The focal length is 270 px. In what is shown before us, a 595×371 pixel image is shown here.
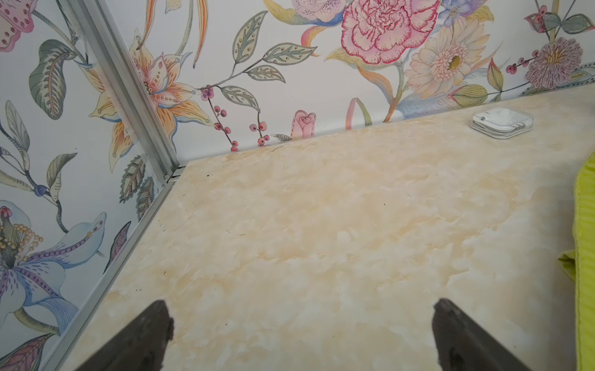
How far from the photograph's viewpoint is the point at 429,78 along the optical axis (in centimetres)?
45.6

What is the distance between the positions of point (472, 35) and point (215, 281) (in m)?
0.51

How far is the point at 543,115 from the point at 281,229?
40.8 cm

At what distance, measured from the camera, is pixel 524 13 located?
15.93 inches

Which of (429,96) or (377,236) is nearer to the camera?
(377,236)

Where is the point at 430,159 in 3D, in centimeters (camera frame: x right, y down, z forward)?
(17.6, -3.4, 35.4)

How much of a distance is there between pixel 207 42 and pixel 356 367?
0.45 metres

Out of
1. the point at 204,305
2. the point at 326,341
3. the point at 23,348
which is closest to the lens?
the point at 326,341

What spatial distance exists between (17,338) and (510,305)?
0.46m

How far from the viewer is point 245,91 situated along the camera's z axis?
18.43 inches

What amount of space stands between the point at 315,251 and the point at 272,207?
0.09 m

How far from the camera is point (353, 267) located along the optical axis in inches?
9.95

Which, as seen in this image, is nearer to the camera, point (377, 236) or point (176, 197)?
point (377, 236)

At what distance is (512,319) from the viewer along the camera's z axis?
0.19 m

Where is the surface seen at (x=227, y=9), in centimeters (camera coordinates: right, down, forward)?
(-10.9, -25.6, 40.0)

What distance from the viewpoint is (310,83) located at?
0.46m

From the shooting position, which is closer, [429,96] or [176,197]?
[176,197]

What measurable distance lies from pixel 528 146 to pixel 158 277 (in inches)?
18.11

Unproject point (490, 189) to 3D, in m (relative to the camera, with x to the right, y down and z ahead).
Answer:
(0.209, 0.004, 0.291)

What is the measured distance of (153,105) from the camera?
485 millimetres

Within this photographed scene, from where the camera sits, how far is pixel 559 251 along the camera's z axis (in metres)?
0.22

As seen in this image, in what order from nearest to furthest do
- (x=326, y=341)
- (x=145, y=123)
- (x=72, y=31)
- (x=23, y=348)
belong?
(x=326, y=341) → (x=23, y=348) → (x=72, y=31) → (x=145, y=123)

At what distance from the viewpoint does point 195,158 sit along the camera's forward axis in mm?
538
